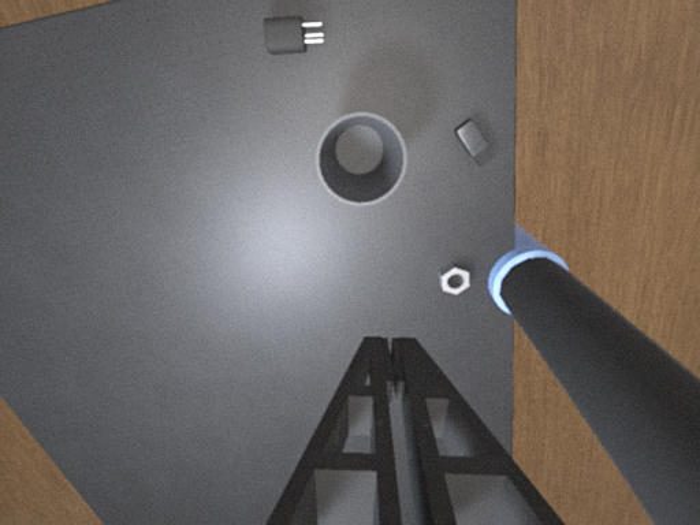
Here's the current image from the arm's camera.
**Question:** What's the straight distance from the nut at (458, 282) over to the cup at (361, 159)?
**Answer:** Roughly 19.3 cm

**Question:** Quick one: depth of the nut at (458, 282)?
**Answer:** Roughly 44.5 cm

**Question:** Find the distance between the plug at (289, 34) and the camera.
**Answer:** Roughly 31.6 cm

**Question:** Who's farther from the camera here, the surface at (324, 267) or the surface at (189, 401)?
**Answer:** The surface at (189, 401)

**Question:** Tell which is farther away: the cup at (361, 159) or the surface at (198, 502).
**Answer:** The surface at (198, 502)

